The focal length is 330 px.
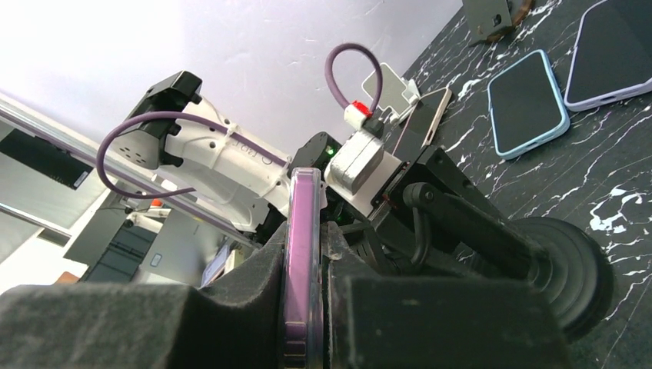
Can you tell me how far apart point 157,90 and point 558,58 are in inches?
18.96

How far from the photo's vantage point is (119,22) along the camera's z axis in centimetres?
70.9

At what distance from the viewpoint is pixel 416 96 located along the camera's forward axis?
23.78 inches

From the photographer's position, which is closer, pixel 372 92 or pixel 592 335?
pixel 592 335

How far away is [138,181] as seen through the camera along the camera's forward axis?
871 mm

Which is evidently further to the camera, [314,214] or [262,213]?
[262,213]

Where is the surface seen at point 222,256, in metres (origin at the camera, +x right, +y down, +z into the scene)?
(-0.344, 0.226, 1.101)

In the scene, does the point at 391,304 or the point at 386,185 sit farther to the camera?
the point at 386,185

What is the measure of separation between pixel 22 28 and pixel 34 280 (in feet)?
7.85

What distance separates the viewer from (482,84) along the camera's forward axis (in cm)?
49.4

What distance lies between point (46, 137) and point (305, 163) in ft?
2.60

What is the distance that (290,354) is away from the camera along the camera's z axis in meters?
0.09

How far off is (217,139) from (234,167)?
0.04 meters

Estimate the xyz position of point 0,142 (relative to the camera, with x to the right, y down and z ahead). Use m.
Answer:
(-0.871, -0.121, 0.882)

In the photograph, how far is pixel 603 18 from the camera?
36.0cm

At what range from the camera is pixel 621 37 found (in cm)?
32.9

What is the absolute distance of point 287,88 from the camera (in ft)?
2.64

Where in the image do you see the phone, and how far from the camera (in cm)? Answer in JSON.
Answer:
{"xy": [301, 199], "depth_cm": 12.2}
